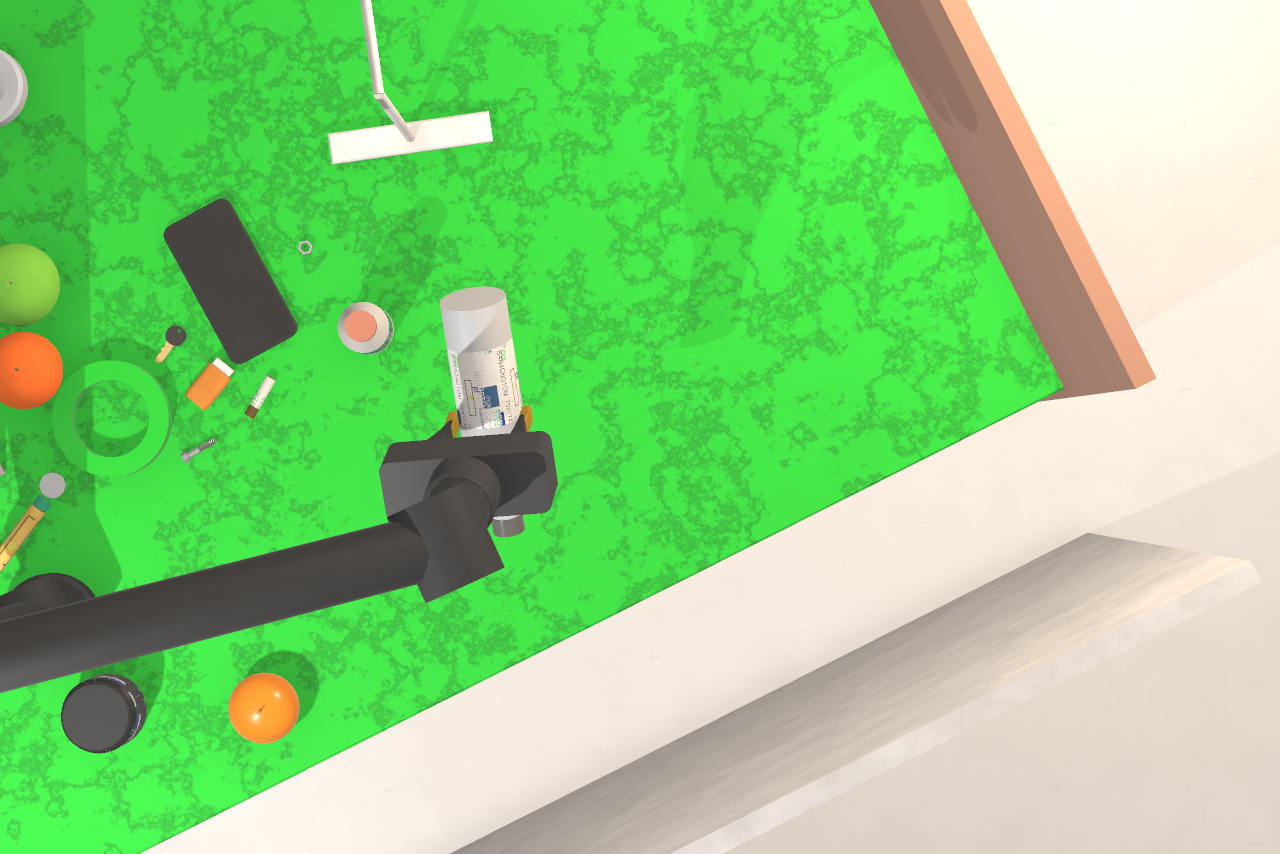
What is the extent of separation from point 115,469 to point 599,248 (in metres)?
0.522

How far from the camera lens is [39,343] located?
11.015 feet

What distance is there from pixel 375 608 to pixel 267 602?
1.859 feet

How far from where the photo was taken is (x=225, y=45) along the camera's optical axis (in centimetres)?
341.5

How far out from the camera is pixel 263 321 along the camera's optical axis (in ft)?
11.170

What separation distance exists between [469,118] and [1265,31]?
43.24 inches

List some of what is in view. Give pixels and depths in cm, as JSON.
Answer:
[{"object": "bolt", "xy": [197, 450], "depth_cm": 340.4}]

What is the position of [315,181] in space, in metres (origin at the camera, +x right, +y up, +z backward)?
(-0.320, 0.242, -3.414)

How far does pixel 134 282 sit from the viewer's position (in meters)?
3.413

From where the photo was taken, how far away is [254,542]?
3.411 meters

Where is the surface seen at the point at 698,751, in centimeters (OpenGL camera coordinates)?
(6.3, -35.0, -373.0)

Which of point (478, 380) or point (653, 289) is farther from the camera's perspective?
point (653, 289)

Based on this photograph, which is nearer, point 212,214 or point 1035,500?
point 212,214

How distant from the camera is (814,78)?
341.5cm

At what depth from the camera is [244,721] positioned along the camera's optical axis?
3.351 m

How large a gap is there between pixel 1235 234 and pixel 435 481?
1383mm

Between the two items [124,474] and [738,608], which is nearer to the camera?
[124,474]

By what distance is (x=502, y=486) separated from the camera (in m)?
3.015
